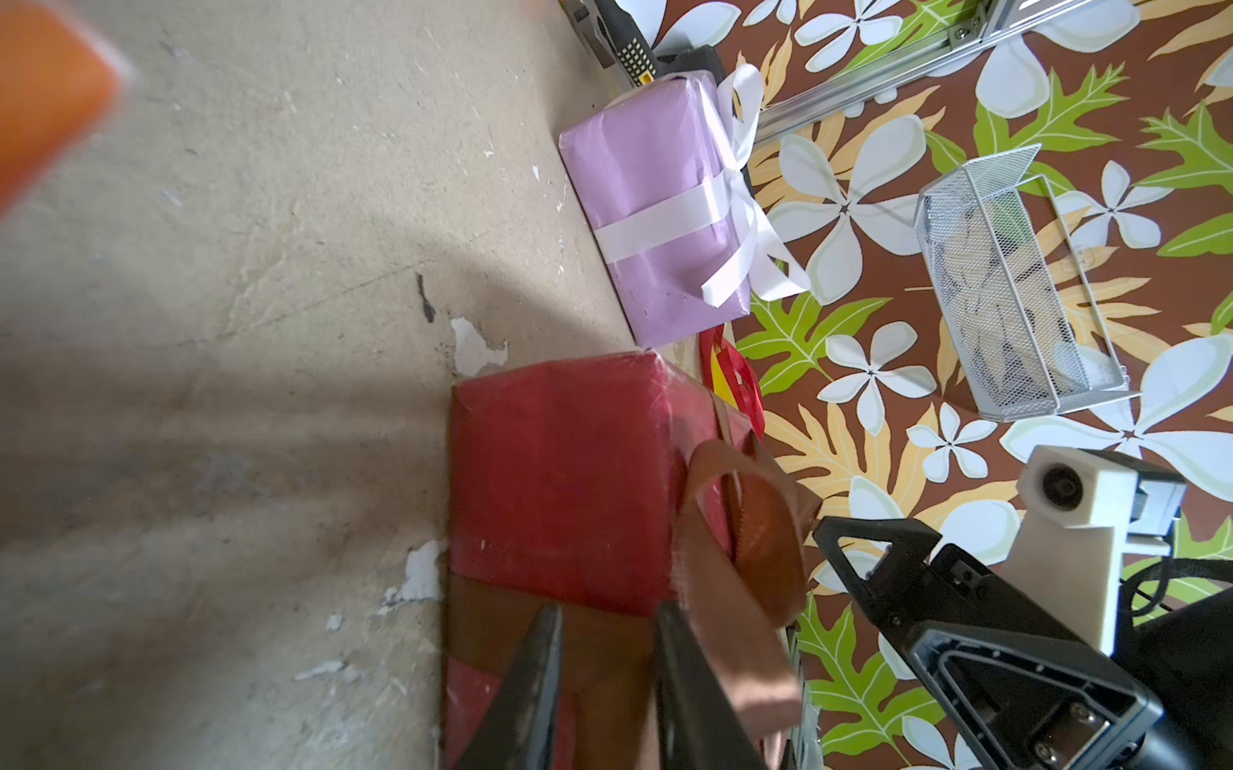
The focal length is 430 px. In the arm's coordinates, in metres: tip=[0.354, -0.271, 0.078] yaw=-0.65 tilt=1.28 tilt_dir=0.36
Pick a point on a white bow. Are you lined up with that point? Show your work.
White bow: at (721, 196)
Spot straight below the gripper: (415, 624)
Offset right in the image ≈ 0.090 m
Offset up in the image ≈ 0.203 m
Image right, in the arm's axes = (cos(yaw), sin(yaw)) = (cos(-0.65), sin(-0.65)) = (0.796, -0.605)
Image up, in the arm's axes = (-sin(yaw), cos(yaw)) = (0.605, 0.796)
Move = offset right × image right + offset up × image up = 0.090 × (0.796, -0.605) + 0.203 × (0.605, 0.796) = (0.194, 0.107) m
Goal = tip + move = (0.354, -0.271) + (0.194, 0.107) = (0.548, -0.164) m
Distance to move = √(0.194² + 0.107²) = 0.222 m
Lined up (within 0.02 m)? 0.222 ≥ 0.02, so no
